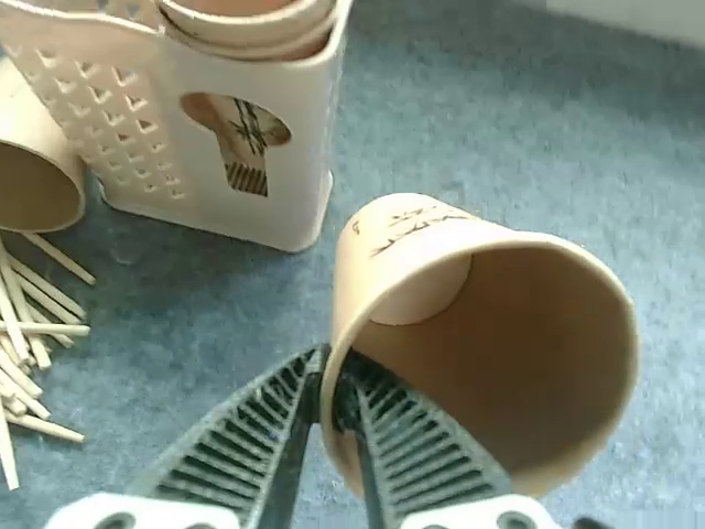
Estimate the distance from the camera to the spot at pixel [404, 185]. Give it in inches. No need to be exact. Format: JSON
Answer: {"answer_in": 14}
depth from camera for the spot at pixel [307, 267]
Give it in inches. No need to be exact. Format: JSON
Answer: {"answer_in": 13}
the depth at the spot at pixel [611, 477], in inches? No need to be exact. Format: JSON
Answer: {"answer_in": 12}
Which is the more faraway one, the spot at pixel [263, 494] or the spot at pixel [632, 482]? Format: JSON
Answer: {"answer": "spot at pixel [632, 482]"}
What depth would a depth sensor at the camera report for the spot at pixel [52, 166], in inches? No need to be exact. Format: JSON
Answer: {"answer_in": 12}
